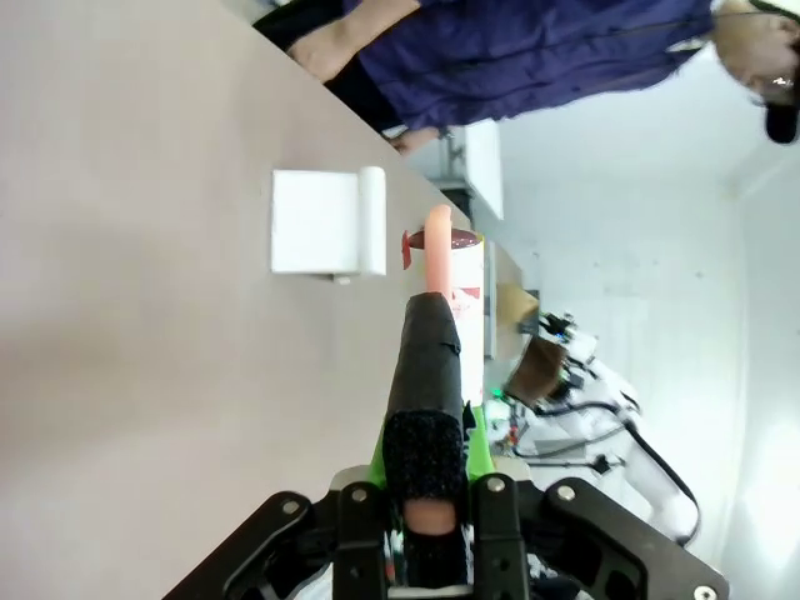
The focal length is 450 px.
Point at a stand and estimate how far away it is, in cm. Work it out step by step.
Location: (328, 224)
Endpoints: (272, 224), (386, 222)
Apparent span = √((386 - 272)² + (224 - 222)²) = 114 px
Real span ≈ 11.4 cm
Depth = focal length × real span / apparent span = 450 × 11.4 / 114 = 45.0 cm
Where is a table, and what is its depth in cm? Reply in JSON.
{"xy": [126, 250], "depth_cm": 26.7}
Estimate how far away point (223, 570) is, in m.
0.08
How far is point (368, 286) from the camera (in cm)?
62.1
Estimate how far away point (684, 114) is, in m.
2.48
